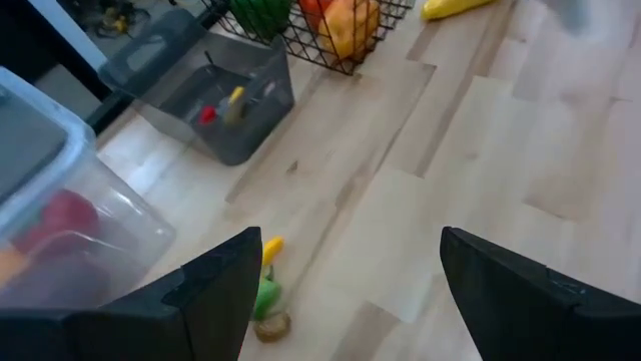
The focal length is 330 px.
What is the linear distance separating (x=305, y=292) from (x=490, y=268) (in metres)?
0.223

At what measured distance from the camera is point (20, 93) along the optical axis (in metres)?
0.256

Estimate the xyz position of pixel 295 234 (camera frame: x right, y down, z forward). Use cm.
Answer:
(-2.6, 4.9, 31.2)

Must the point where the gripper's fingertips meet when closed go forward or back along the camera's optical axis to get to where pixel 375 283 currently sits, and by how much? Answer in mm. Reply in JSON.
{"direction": "forward", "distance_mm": 167}

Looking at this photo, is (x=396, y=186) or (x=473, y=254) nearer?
(x=473, y=254)

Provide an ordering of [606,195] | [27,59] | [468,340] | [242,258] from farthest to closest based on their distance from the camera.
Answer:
[27,59] → [606,195] → [468,340] → [242,258]

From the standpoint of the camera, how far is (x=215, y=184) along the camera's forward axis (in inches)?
14.17

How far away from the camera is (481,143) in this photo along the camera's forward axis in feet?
1.074

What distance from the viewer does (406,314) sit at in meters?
0.260

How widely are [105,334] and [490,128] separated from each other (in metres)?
0.364

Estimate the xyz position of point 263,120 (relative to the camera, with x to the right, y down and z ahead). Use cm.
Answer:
(-6.6, -6.9, 36.0)

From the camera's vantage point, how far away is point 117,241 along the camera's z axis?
0.269m

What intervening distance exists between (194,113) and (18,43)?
6.996 feet

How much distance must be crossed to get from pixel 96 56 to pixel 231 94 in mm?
1530

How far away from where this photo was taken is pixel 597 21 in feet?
1.260

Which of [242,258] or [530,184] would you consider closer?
[242,258]

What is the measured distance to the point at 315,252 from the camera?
0.300m

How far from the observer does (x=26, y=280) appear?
8.72 inches

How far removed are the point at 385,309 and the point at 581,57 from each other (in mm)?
356

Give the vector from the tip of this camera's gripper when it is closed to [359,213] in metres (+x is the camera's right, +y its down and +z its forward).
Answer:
(0.024, 0.009, 0.203)

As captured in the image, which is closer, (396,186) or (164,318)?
(164,318)

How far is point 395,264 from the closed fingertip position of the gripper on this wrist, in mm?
187

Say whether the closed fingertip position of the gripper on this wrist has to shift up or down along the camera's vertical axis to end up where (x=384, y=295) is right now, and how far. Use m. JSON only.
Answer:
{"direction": "down", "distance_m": 0.074}

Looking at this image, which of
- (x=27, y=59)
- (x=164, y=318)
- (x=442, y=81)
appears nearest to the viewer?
(x=164, y=318)

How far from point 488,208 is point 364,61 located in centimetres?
24.0

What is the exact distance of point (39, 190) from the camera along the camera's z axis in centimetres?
19.4

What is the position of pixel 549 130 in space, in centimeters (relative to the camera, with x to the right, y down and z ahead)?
(22.6, -5.2, 32.1)
